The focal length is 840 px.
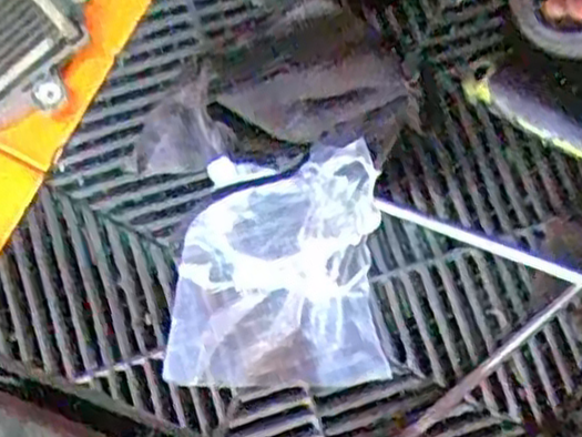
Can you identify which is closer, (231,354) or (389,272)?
(231,354)

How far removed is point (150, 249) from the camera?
621 mm

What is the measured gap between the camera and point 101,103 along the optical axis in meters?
0.651

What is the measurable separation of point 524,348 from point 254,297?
0.625 ft

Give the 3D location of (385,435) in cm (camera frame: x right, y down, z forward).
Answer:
(6.5, 15.0, 57.8)

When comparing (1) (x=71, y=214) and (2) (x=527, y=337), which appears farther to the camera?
(1) (x=71, y=214)

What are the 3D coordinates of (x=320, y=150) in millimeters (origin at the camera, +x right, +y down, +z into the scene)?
(21, -47, 583)

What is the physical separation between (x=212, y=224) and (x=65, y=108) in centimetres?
15.6

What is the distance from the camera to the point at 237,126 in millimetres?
563

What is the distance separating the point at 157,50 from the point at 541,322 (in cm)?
35.1

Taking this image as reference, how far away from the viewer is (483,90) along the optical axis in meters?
0.624

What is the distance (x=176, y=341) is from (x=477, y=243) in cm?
22.2

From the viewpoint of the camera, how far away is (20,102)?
59.9cm

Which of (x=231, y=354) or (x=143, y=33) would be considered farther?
(x=143, y=33)

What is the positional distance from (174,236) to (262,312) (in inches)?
3.92

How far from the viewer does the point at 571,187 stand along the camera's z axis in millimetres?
617

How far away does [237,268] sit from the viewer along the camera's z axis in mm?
556

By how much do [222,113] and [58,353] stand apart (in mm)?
208

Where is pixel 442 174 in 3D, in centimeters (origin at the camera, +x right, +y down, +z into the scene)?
(11.2, -3.2, 61.8)

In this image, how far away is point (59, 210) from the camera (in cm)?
62.5

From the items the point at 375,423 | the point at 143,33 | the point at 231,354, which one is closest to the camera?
the point at 231,354

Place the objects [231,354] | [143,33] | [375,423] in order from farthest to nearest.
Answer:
[143,33] > [375,423] > [231,354]

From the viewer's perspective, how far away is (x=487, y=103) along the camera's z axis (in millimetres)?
627
